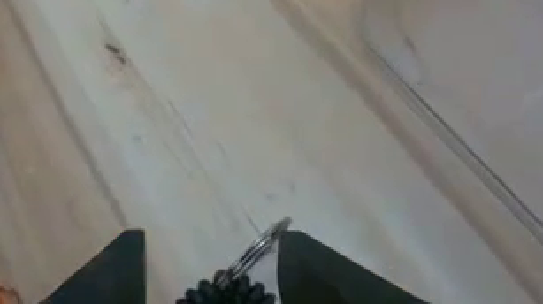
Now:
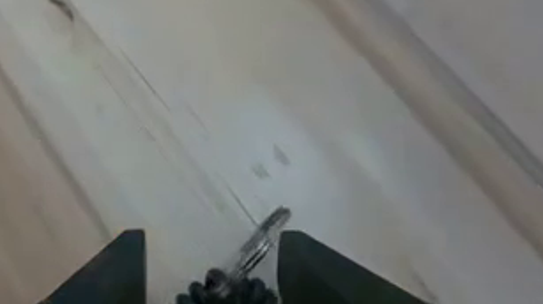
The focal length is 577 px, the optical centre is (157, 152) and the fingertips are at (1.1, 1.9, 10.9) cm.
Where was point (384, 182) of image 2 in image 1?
[380, 211]
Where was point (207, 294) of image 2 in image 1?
[213, 290]
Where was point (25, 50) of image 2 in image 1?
[81, 85]
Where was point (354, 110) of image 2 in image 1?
[358, 150]
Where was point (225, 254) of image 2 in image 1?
[232, 260]
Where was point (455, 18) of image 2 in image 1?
[454, 86]
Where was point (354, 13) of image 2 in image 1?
[366, 75]
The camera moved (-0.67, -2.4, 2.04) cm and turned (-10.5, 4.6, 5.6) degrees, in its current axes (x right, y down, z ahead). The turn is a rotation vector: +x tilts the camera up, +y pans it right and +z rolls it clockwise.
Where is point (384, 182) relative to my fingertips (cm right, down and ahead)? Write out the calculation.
Match in image 1: (380, 211)
Lens distortion: small
Corrected for the turn = (380, 211) rotated by (10.5, -4.6, -5.6) degrees = (328, 86)
Parallax in y = 86 − 182 = -96 px
Pixels from centre = 86 − 152 = -66 px
Depth = (focal length × move down − pixels from centre × move ahead) / parallax = (577 × (-2.4) − (-66) × 2.04) / (-96) = (-1384.8 − (-134.64)) / (-96) = -1250.16 / (-96) = 13.0 cm
Right of the camera = (x − centre x) × depth / focal length = (384 − 157) × 13.0 / 577 = 5.1 cm
Down from the camera = (y − centre y) × depth / focal length = (182 − 152) × 13.0 / 577 = 0.7 cm
Offset = (right, down, depth) − fingertips = (5.1, 0.7, 13.0) − (1.1, 1.9, 10.9) = (4.0, -1.2, 2.1) cm
Between the fingers? no
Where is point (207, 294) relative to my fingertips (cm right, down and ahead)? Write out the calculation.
Match in image 1: (213, 290)
Lens distortion: small
Corrected for the turn = (213, 290) rotated by (10.5, -4.6, -5.6) degrees = (173, 178)
Parallax in y = 178 − 294 = -116 px
Pixels from centre = 178 − 152 = 26 px
Depth = (focal length × move down − pixels from centre × move ahead) / parallax = (577 × (-2.4) − 26 × 2.04) / (-116) = (-1384.8 − 53.04) / (-116) = -1437.84 / (-116) = 12.4 cm
Right of the camera = (x − centre x) × depth / focal length = (207 − 157) × 12.4 / 577 = 1.1 cm
Down from the camera = (y − centre y) × depth / focal length = (294 − 152) × 12.4 / 577 = 3.1 cm
Offset = (right, down, depth) − fingertips = (1.1, 3.1, 12.4) − (1.1, 1.9, 10.9) = (0.0, 1.2, 1.5) cm
Between the fingers? maybe
